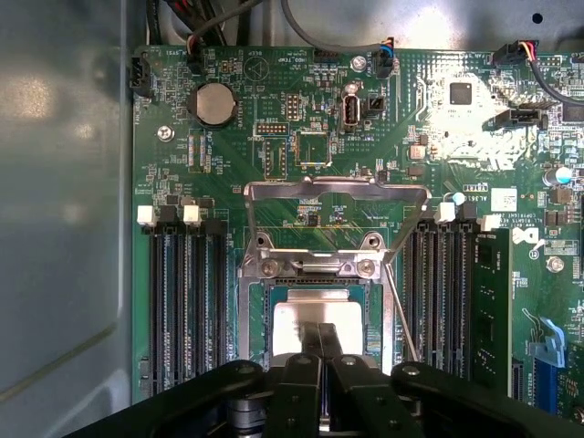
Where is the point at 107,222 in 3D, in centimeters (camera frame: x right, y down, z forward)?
(-8.2, 0.0, 15.9)

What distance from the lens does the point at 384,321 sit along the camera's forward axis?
0.579 ft

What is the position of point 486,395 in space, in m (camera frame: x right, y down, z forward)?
(0.047, 0.042, 0.086)

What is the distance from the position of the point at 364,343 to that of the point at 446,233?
67 mm

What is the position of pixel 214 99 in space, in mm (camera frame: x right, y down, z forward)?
(-37, -60, 173)

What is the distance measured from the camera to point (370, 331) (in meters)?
0.176

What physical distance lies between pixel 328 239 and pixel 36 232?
12.0 cm

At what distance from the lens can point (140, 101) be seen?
0.581 ft

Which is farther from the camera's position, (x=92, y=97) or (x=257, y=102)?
(x=257, y=102)

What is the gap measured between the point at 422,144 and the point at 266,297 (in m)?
0.108

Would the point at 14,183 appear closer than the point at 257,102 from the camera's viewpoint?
Yes

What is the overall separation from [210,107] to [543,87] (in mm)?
159

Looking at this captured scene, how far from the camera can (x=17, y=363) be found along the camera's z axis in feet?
0.340

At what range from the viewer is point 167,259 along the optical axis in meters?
0.174

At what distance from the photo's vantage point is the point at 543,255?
0.181 m

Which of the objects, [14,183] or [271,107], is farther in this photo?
[271,107]

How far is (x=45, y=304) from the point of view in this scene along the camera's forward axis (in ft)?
0.382

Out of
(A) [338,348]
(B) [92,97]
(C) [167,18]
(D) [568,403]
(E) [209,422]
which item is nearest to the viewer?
(E) [209,422]

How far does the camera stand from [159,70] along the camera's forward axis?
0.177m

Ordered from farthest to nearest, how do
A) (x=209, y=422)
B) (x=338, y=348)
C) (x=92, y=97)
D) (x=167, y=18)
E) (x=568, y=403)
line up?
1. (x=167, y=18)
2. (x=568, y=403)
3. (x=92, y=97)
4. (x=338, y=348)
5. (x=209, y=422)

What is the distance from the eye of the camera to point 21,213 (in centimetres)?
10.5

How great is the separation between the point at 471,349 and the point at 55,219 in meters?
0.188

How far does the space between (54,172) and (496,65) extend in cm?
20.3
